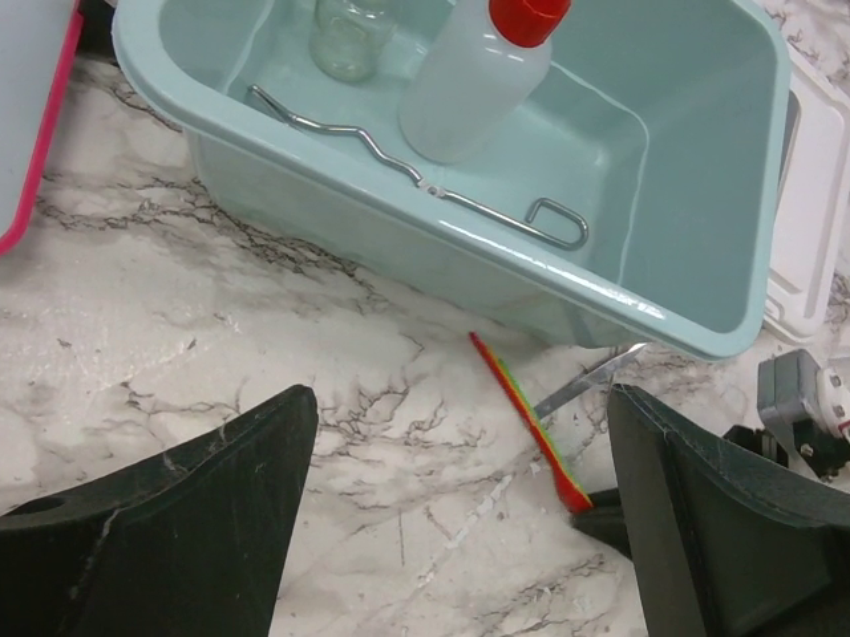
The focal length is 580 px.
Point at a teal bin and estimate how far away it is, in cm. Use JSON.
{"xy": [642, 140], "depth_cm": 41.6}
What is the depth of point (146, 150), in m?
0.31
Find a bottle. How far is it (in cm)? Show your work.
Location: (485, 67)
Opposite edges: (435, 43), (527, 96)
Apparent size = √((527 − 435)² + (96 − 43)²) = 106 px
Physical size ≈ 5.6 cm
Depth = focal length × physical size / apparent size = 580 × 5.6 / 106 = 30.6 cm
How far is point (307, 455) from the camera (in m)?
0.14
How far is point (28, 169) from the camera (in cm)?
26.1
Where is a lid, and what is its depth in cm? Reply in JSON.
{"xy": [821, 136], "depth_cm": 56.3}
